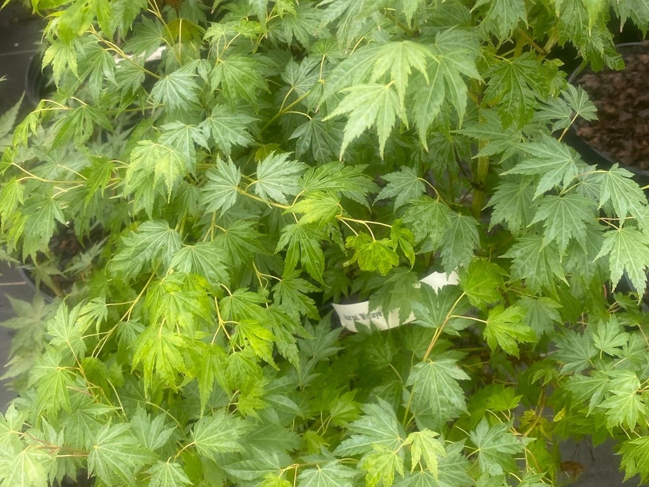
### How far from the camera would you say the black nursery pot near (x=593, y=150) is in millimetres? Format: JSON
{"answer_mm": 1325}

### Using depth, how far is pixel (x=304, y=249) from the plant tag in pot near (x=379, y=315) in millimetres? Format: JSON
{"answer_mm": 211}

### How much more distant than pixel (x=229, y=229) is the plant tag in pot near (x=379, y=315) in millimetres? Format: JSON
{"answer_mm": 138}

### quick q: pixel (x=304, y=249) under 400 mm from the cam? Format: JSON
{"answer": false}

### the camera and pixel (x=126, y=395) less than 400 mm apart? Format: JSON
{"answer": false}

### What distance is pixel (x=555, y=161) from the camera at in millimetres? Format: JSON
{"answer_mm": 853}

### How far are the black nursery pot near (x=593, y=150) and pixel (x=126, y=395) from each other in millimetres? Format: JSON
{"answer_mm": 746}

